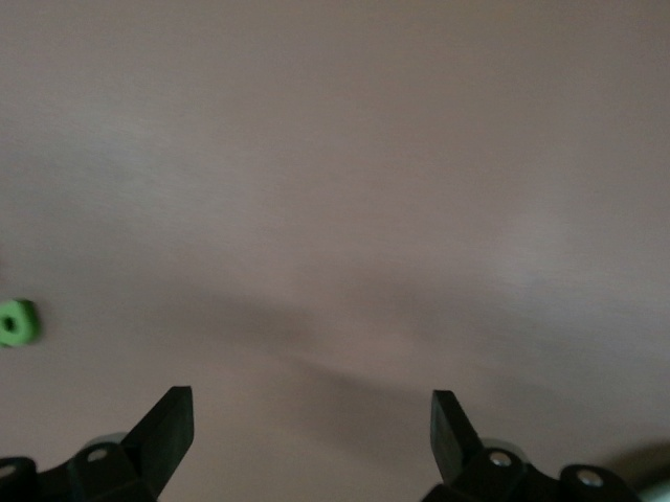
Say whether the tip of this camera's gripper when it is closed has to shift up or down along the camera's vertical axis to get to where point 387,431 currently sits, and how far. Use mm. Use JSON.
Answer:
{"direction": "down", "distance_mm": 43}

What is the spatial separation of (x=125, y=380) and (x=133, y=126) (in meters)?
0.150

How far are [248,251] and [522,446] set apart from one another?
0.202 meters

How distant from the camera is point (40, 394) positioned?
0.239 metres

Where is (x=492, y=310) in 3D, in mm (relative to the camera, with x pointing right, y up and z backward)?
(92, -33, -241)

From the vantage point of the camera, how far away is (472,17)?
0.776ft

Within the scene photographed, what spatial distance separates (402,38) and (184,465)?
28.5cm

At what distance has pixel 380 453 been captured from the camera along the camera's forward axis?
0.243m

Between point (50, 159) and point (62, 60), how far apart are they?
0.058 metres

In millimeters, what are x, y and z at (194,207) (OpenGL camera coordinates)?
(-84, 28, -237)

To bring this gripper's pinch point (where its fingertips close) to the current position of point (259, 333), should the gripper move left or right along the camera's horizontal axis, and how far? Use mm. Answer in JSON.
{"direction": "left", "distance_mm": 36}

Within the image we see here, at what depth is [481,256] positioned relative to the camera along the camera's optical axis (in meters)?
0.240

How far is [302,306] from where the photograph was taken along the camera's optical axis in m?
0.240

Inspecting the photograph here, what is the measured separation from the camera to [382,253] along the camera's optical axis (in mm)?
239

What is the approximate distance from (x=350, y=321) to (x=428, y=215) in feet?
0.255

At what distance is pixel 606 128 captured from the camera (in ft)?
0.786

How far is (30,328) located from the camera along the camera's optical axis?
0.775ft

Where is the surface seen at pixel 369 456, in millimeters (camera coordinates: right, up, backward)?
(18, -121, -243)

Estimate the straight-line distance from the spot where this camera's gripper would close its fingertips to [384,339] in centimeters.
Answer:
8.6

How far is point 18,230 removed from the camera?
235 millimetres

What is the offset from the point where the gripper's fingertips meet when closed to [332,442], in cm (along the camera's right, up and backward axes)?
(0.7, -5.0, -7.8)

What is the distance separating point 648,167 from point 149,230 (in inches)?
11.76
